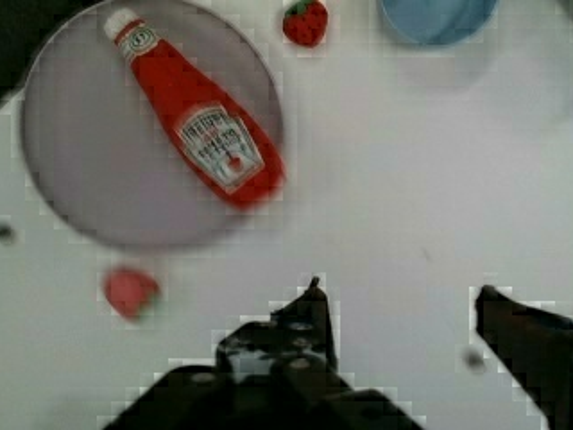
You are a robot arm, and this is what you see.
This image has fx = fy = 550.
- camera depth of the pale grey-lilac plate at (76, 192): 0.533 metres
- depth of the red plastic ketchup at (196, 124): 0.496 metres
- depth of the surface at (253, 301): 0.550 metres
